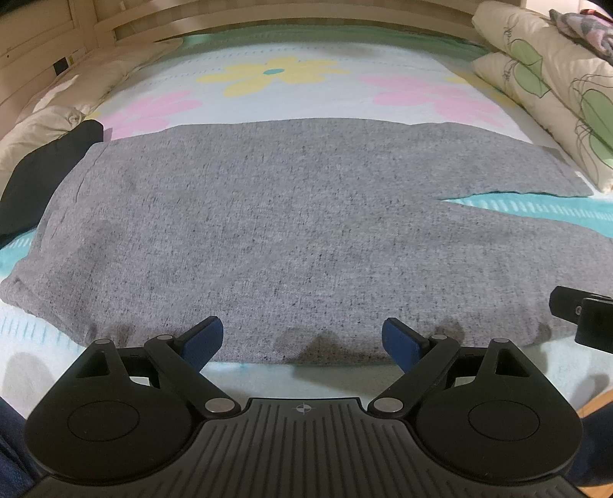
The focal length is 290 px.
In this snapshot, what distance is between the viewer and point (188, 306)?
0.715ft

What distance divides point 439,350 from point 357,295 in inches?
5.41

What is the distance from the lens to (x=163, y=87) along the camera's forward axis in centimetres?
56.9

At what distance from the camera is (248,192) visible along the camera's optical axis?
0.284 m

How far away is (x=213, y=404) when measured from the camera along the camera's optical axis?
0.200 ft

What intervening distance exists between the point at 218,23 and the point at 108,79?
0.540 meters

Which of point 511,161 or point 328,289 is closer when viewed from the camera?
point 328,289

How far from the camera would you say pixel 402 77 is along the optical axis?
0.564m

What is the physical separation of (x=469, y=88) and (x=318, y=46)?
0.464m

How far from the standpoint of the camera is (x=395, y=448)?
47mm

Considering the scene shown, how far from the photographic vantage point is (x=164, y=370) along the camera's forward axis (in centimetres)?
7.3

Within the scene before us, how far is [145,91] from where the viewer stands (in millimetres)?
571

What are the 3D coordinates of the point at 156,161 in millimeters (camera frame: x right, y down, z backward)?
(-197, -125, -318)

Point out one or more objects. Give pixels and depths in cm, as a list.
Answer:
- grey heathered knit pants (287,215): 26.7 cm

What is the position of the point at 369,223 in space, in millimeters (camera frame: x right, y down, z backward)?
(58, -32, -262)

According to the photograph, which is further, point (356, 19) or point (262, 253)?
point (356, 19)

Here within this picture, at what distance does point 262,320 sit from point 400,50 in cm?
94.6

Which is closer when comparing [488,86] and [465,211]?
[465,211]
